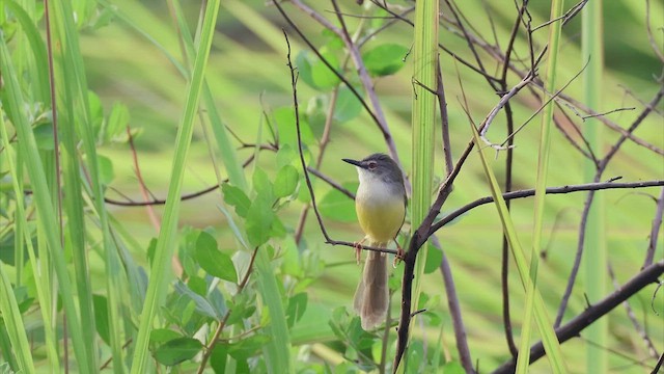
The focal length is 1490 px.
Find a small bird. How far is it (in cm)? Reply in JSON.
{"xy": [377, 231], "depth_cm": 110.4}
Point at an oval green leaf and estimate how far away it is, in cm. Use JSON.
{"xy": [214, 259], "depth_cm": 97.5}
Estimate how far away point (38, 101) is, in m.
1.111
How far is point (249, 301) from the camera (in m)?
0.984
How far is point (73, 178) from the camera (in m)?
1.012
